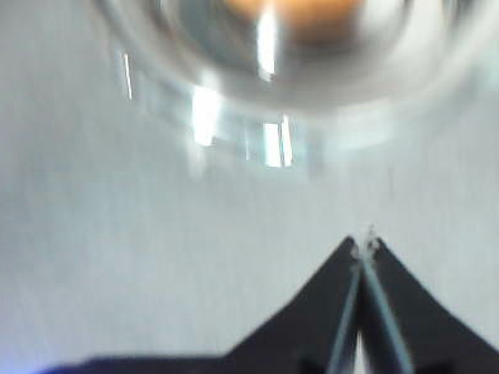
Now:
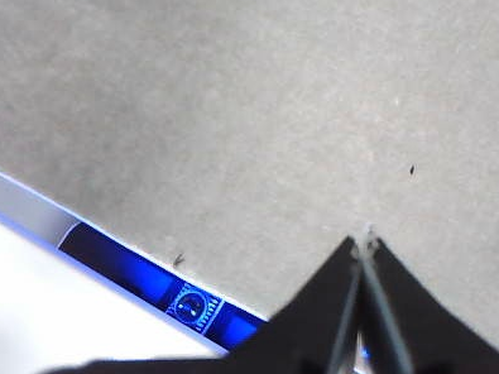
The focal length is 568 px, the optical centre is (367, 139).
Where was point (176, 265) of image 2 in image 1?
out of view
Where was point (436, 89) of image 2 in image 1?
hidden
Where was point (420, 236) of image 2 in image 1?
out of view
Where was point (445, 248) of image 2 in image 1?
out of view
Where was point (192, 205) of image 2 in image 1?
out of view
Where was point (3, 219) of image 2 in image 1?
out of view
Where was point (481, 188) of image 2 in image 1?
out of view
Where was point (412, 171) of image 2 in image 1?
out of view
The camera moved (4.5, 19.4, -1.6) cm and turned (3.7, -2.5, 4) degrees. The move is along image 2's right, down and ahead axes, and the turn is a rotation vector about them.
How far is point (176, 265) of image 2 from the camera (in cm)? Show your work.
Match in image 1: out of view, so can't triangulate
Estimated depth ≈ 36.9 cm
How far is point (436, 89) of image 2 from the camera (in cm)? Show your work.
Match in image 1: hidden, so can't triangulate
Estimated depth ≈ 39.6 cm
